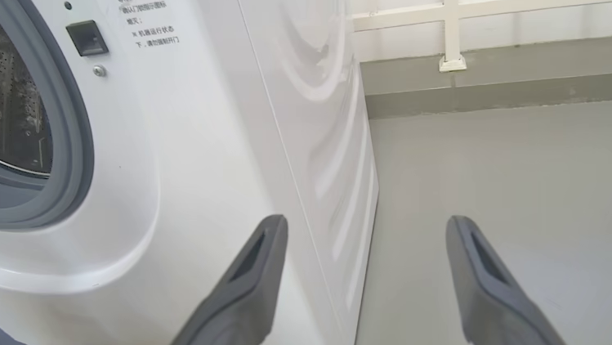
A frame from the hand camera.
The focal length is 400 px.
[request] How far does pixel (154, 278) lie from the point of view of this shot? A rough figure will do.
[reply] 41 centimetres.
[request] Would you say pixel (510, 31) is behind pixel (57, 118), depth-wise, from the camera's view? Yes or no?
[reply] Yes.
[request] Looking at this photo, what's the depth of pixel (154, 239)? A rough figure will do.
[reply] 38 centimetres.
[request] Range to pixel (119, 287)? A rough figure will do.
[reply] 44 centimetres.
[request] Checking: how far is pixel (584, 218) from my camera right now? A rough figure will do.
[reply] 60 centimetres.
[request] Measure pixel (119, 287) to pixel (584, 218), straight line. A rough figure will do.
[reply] 66 centimetres.
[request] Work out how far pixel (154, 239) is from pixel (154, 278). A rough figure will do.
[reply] 6 centimetres.
